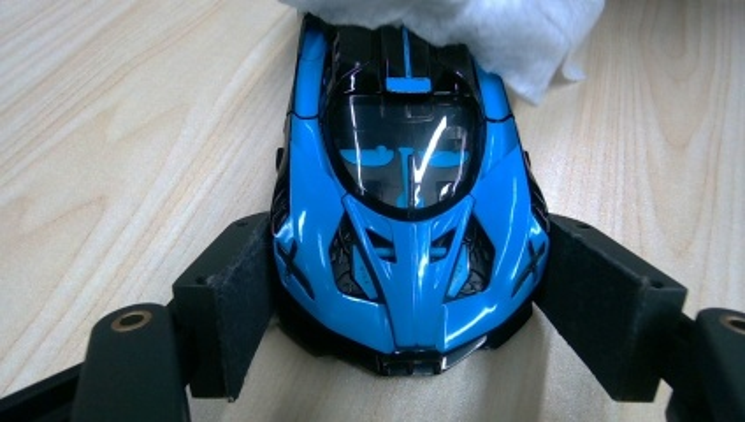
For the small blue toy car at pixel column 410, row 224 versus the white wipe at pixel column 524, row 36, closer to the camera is the small blue toy car.
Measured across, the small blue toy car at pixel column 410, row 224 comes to 2 inches.
